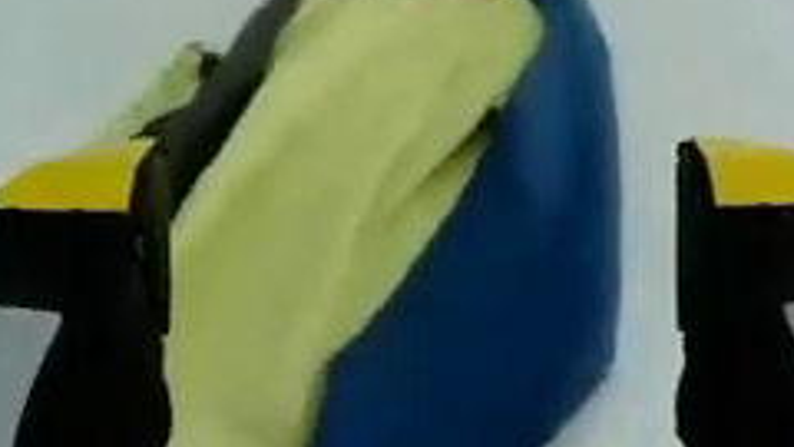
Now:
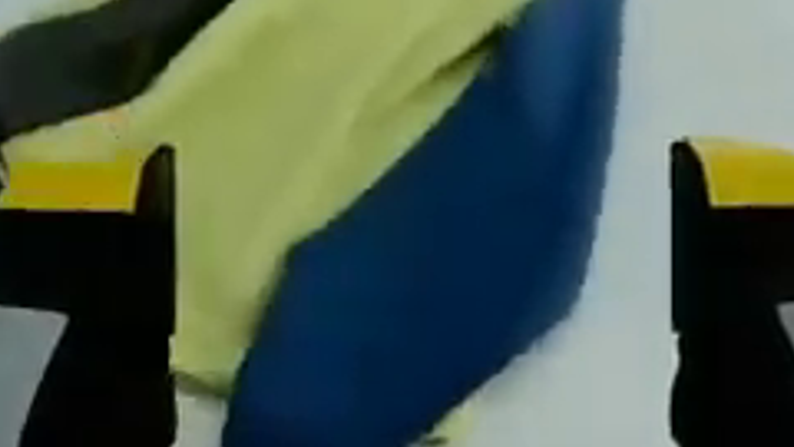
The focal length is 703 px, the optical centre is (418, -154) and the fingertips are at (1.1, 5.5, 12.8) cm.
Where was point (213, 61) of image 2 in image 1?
[217, 200]
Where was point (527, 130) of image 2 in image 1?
[533, 206]
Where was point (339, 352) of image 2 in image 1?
out of view
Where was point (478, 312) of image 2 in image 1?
[515, 387]
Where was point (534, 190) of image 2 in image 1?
[549, 261]
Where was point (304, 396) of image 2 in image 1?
out of view
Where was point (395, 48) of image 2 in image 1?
[383, 160]
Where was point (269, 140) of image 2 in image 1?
[278, 276]
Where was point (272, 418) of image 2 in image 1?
out of view
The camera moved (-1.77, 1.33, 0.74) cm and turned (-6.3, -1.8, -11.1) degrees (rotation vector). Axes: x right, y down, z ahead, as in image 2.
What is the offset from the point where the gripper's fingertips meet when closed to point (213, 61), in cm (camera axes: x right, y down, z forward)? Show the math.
In image 1: (217, 200)
Lens distortion: too large to triangulate
Depth: about 32.3 cm
Right of the camera: about -10.1 cm
Down from the camera: about 10.5 cm
From the fingertips = (right, down, depth) - fingertips = (-10.1, 10.5, 32.3) - (1.1, 5.5, 12.8) = (-11.2, 5.0, 19.5) cm
Between the fingers? no
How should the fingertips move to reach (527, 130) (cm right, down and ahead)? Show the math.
In image 1: (533, 206)
Lens distortion: too large to triangulate
Depth: about 31.0 cm
Right of the camera: about 5.2 cm
Down from the camera: about 13.4 cm
From the fingertips = (right, down, depth) - fingertips = (5.2, 13.4, 31.0) - (1.1, 5.5, 12.8) = (4.1, 7.9, 18.2) cm
Between the fingers? no
